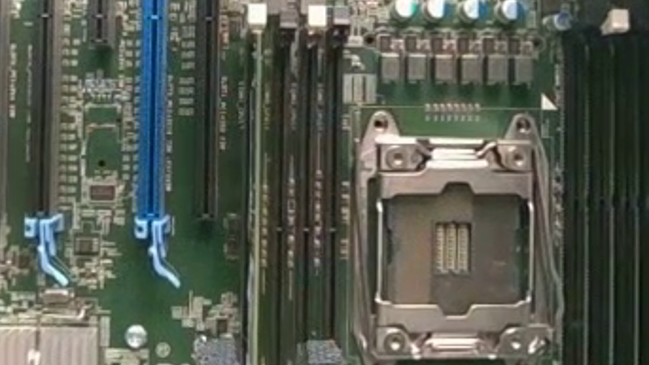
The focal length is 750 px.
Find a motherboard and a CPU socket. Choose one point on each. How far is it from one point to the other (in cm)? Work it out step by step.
Motherboard: at (258, 110), depth ~ 27.9 cm
CPU socket: at (451, 261), depth ~ 28.8 cm
Gap across the image ~ 9.6 cm
Depth gap = 28.8 - 27.9 = 0.9 cm
Straight-line distance = sqrt(gap across the image**2 + depth gap**2) = sqrt(9.6**2 + 0.9**2) = 9.6 cm
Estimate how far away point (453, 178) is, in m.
0.283
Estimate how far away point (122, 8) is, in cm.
29.2
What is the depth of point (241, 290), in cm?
28.7
